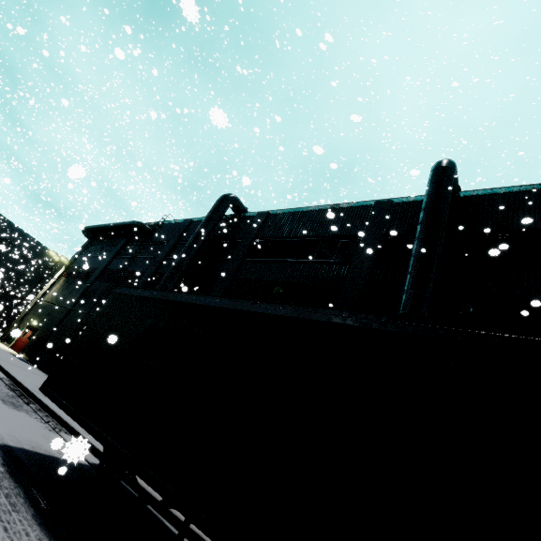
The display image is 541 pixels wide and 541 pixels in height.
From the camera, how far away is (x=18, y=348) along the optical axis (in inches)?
1005

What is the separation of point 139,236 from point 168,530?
2640 centimetres

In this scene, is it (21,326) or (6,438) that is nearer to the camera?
(6,438)

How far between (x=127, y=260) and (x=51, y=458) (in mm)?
21903

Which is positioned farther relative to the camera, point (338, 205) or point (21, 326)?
point (21, 326)

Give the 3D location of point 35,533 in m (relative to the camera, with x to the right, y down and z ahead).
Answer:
(-3.10, 3.47, 3.79)

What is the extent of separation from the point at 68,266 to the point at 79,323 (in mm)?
11868

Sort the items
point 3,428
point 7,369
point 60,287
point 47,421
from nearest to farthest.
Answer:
point 3,428, point 47,421, point 7,369, point 60,287

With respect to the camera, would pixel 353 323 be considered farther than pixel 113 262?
No

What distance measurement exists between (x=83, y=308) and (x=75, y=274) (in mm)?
7469

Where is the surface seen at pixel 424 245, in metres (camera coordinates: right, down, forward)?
(5.60, -0.93, 11.09)

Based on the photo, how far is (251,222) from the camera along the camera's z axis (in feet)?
68.9

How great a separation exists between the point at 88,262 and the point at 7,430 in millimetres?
26789

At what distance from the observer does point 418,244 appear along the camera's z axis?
445 inches

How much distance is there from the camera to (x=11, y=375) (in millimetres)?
13079

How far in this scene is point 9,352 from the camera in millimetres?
22871

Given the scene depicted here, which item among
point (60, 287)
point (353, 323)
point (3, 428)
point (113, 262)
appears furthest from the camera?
point (60, 287)

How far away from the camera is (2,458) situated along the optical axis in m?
5.41

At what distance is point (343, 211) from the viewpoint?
17.3 m

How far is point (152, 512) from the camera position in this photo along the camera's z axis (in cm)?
622

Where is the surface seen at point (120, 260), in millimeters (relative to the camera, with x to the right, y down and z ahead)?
(-13656, -958, 27058)

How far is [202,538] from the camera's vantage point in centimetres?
566

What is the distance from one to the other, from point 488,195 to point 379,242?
4.97 metres
